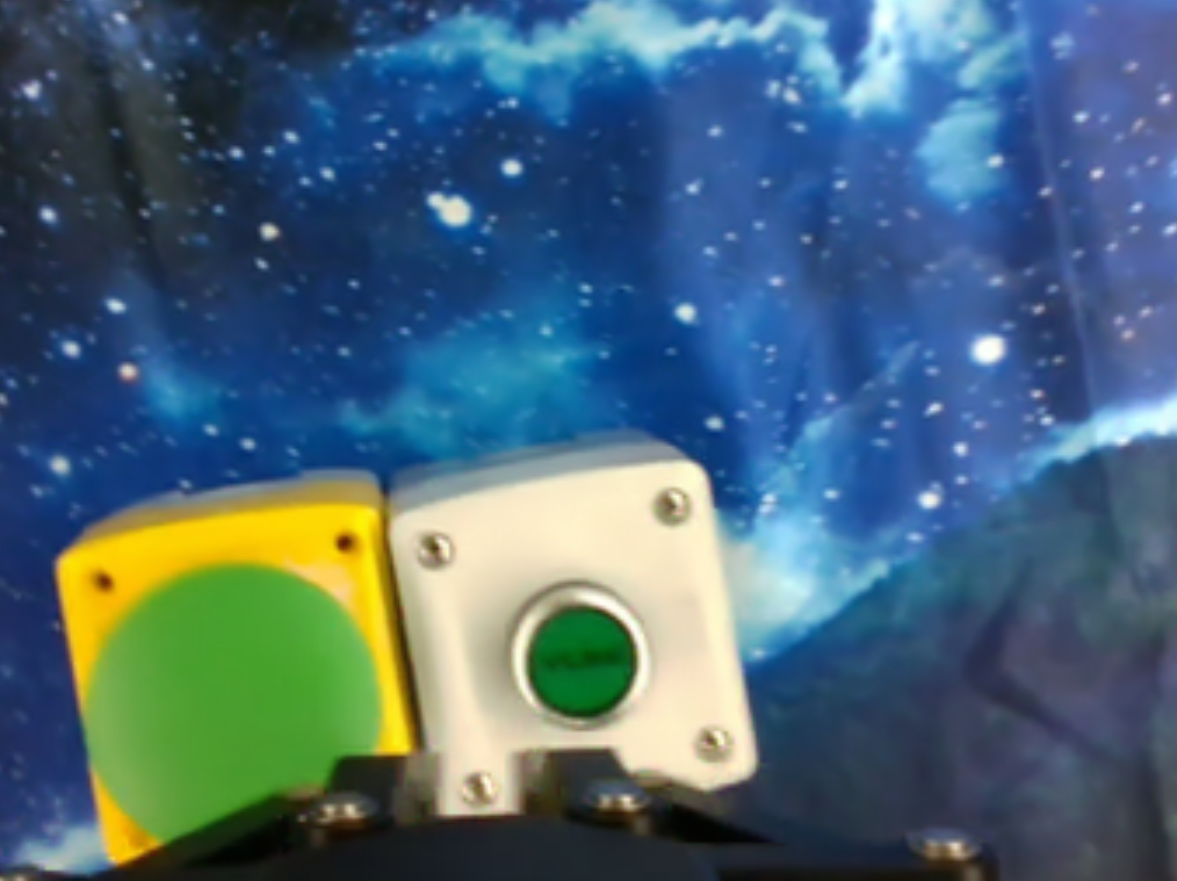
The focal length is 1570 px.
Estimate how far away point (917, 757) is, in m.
0.42
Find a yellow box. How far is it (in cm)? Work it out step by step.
Location: (224, 586)
Edge pixels: (79, 691), (398, 635)
Size in the image = √((398 - 79)² + (691 - 635)²) = 324 px
Actual size ≈ 6.7 cm
Depth = focal length × actual size / size in the image = 1570 × 6.7 / 324 = 32.5 cm
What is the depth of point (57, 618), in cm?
40.2
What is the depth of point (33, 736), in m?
0.40
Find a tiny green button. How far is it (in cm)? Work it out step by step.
Location: (583, 663)
Edge pixels: (557, 713), (607, 613)
Size in the image = √((607 - 557)² + (713 - 613)²) = 112 px
Actual size ≈ 2.3 cm
Depth = focal length × actual size / size in the image = 1570 × 2.3 / 112 = 32.2 cm
